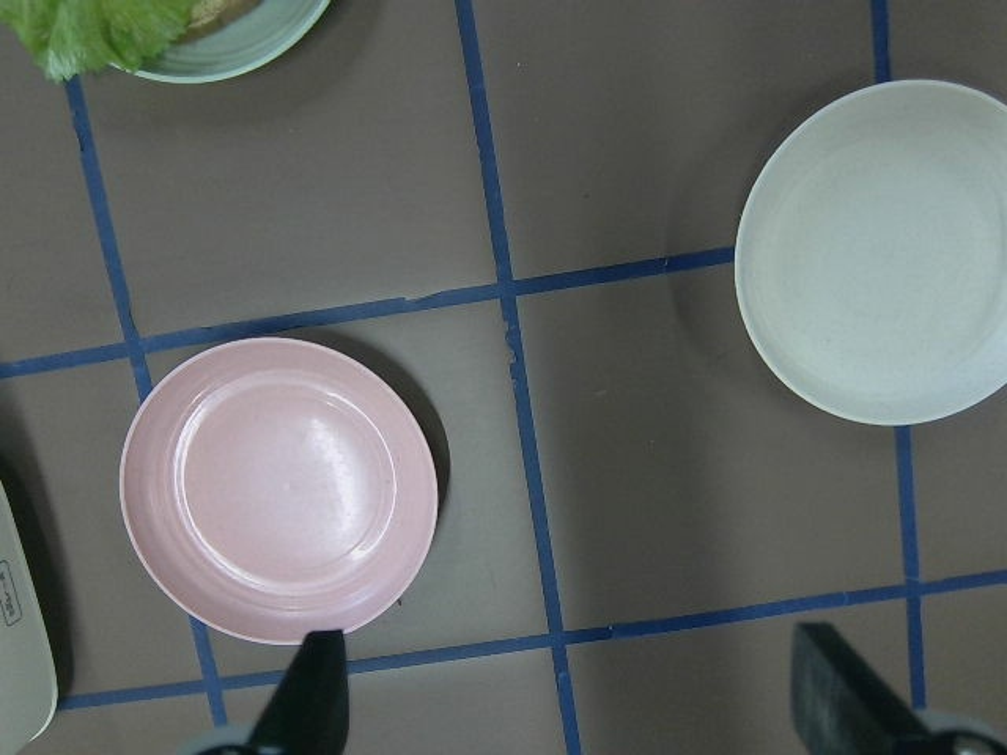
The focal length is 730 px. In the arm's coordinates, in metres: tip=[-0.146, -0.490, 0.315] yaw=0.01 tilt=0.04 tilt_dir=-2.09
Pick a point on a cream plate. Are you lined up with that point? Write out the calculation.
Cream plate: at (872, 254)
Spot straight below the gripper: (536, 400)
Error right in the image ≈ 0.210 m
Error up in the image ≈ 0.093 m
Image right, in the arm's axes = (cos(yaw), sin(yaw)) = (cos(0.01), sin(0.01)) = (1.000, 0.010)
Image up, in the arm's axes = (-sin(yaw), cos(yaw)) = (-0.010, 1.000)
Move = error right * image right + error up * image up = 0.210 * (1.000, 0.010) + 0.093 * (-0.010, 1.000) = (0.209, 0.095) m
Target = tip + move = (-0.146, -0.490) + (0.209, 0.095) = (0.063, -0.395) m
Distance to move = sqrt(0.209^2 + 0.095^2) = 0.230 m
Lined up (within 0.02 m)? 0.230 >= 0.02, so no
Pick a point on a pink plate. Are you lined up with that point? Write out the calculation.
Pink plate: at (280, 488)
Spot straight below the gripper: (536, 400)
Error right in the image ≈ -0.172 m
Error up in the image ≈ -0.058 m
Image right, in the arm's axes = (cos(yaw), sin(yaw)) = (cos(0.01), sin(0.01)) = (1.000, 0.010)
Image up, in the arm's axes = (-sin(yaw), cos(yaw)) = (-0.010, 1.000)
Move = error right * image right + error up * image up = -0.172 * (1.000, 0.010) + (-0.058) * (-0.010, 1.000) = (-0.171, -0.060) m
Target = tip + move = (-0.146, -0.490) + (-0.171, -0.060) = (-0.317, -0.550) m
Distance to move = sqrt((-0.171)^2 + (-0.060)^2) = 0.181 m
Lined up (within 0.02 m)? 0.181 >= 0.02, so no
